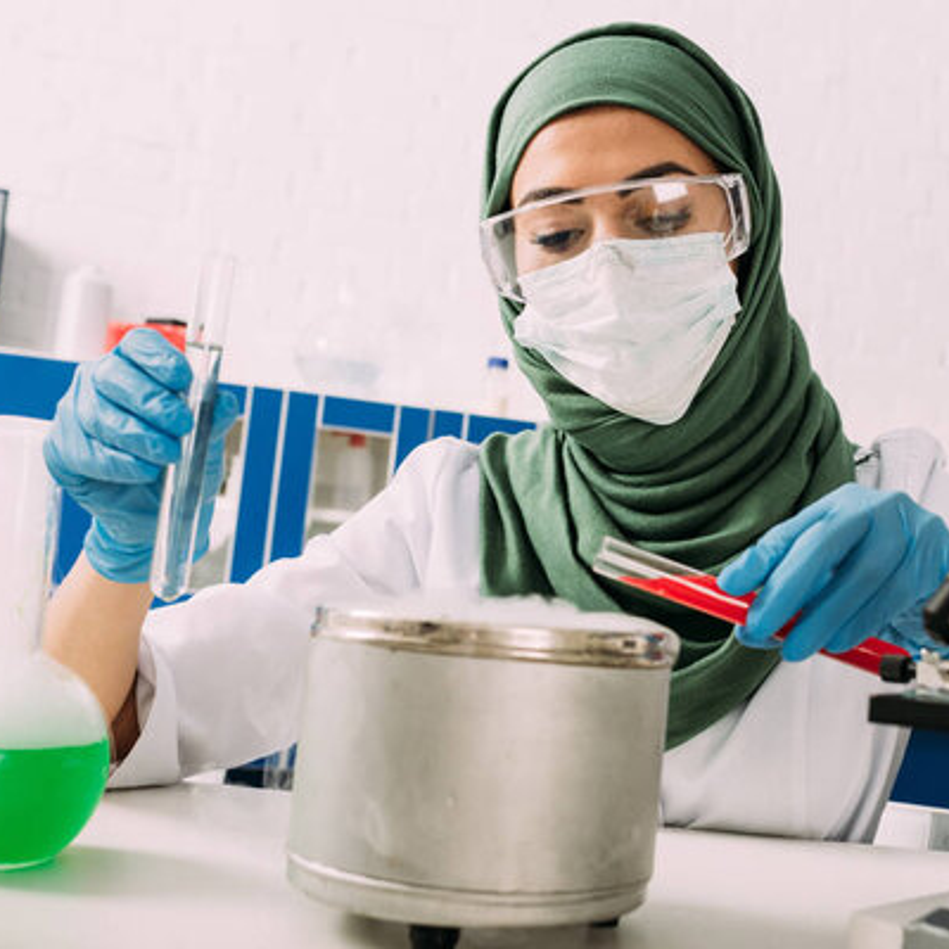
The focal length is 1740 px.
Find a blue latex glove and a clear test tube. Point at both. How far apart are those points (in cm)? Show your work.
Blue latex glove: at (850, 577), depth ≈ 107.4 cm
Clear test tube: at (198, 440), depth ≈ 106.6 cm
Gap across the image ≈ 41.0 cm
Depth gap = 107.4 − 106.6 = 0.8 cm
Straight-line distance = √(gap across the image² + depth gap²) = √(41.0² + 0.8²) = 41.0 cm
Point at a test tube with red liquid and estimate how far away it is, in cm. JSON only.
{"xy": [710, 596], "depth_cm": 103.4}
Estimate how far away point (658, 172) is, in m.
1.479
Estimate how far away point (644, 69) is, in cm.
150.1
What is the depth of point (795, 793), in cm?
138.9
